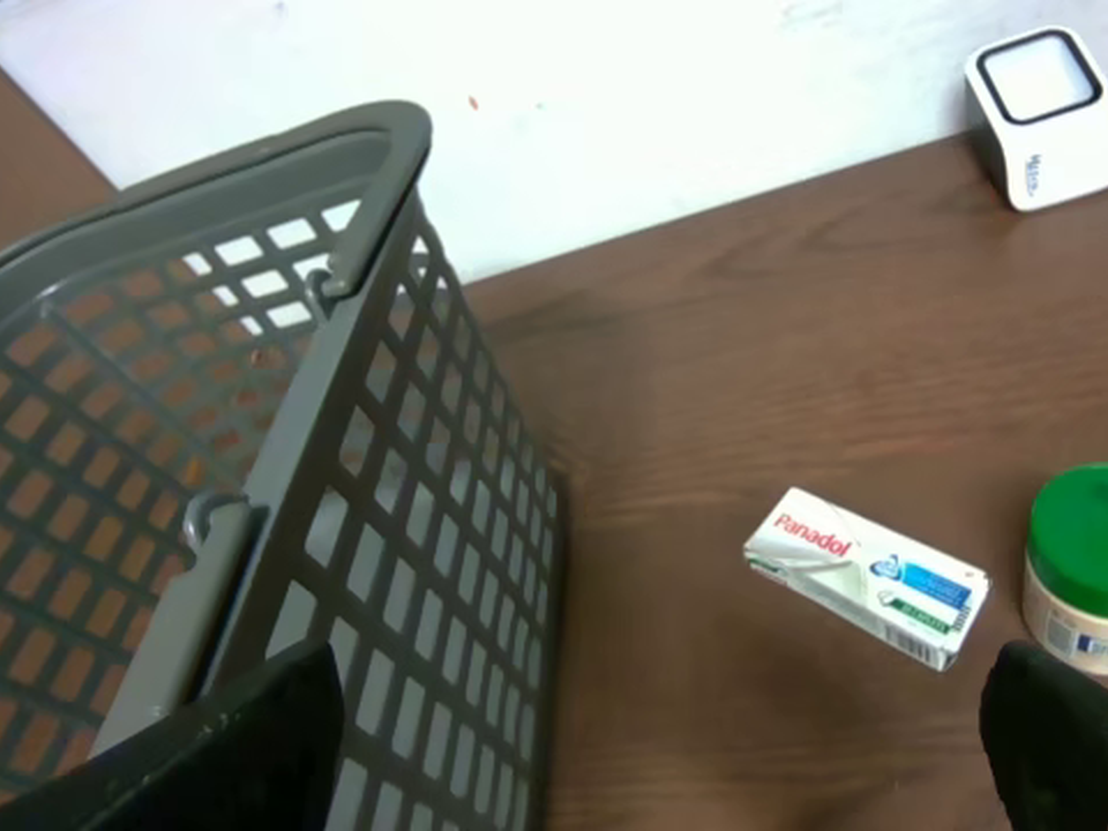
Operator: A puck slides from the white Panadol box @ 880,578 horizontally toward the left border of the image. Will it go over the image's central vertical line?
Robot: yes
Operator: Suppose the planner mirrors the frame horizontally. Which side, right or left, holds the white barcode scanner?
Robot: left
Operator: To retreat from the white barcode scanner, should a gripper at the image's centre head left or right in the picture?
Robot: left
